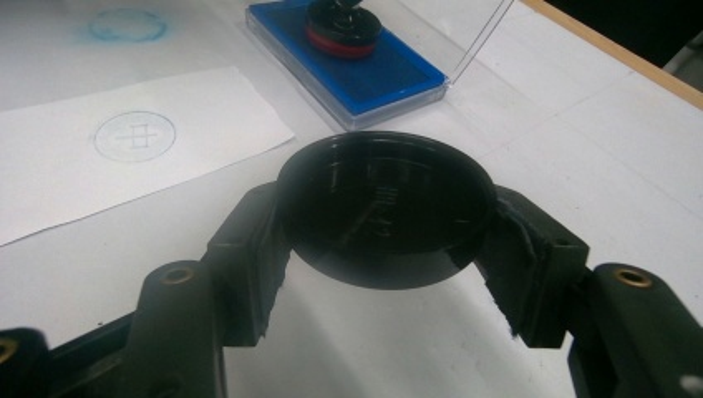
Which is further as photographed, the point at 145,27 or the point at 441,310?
the point at 145,27

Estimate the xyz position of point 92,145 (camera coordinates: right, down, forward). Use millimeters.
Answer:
(-133, -28, 183)

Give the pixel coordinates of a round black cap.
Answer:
(385, 206)

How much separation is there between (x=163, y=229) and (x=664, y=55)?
174.4 cm

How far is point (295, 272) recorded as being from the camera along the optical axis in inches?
6.30

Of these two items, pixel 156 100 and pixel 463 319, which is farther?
pixel 156 100

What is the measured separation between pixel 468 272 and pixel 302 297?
0.266ft

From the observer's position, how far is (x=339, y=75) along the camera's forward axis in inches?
9.11

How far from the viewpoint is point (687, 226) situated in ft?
0.734

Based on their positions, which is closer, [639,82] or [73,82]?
[73,82]

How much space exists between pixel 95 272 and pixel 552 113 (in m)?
0.306

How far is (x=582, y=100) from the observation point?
297 mm

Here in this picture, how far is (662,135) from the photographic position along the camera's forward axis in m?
0.285

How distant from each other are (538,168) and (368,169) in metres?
0.179

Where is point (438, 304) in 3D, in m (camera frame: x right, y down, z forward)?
(0.040, 0.048, 0.162)

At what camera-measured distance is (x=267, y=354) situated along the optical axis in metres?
0.138

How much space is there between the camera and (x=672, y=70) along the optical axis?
128.9 cm

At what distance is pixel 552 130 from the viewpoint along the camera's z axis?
26.3cm
